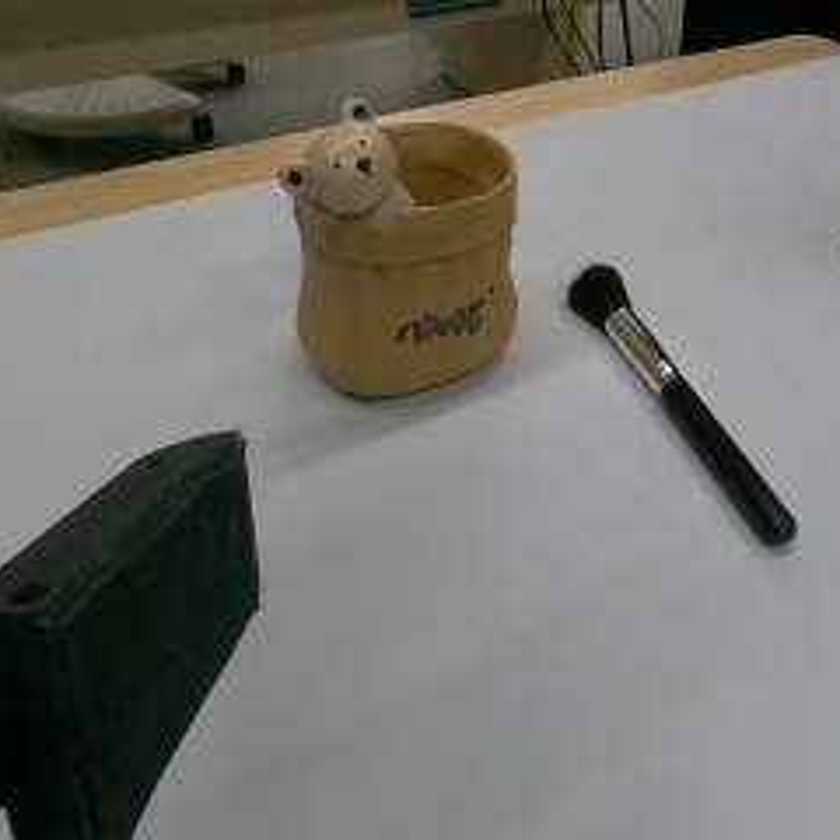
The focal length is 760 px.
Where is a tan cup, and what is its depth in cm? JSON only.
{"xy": [407, 302], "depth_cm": 25.9}
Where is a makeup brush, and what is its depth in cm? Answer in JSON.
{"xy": [596, 292], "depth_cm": 32.3}
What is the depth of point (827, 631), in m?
0.224
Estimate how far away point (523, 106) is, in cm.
54.0
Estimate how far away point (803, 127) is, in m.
0.487
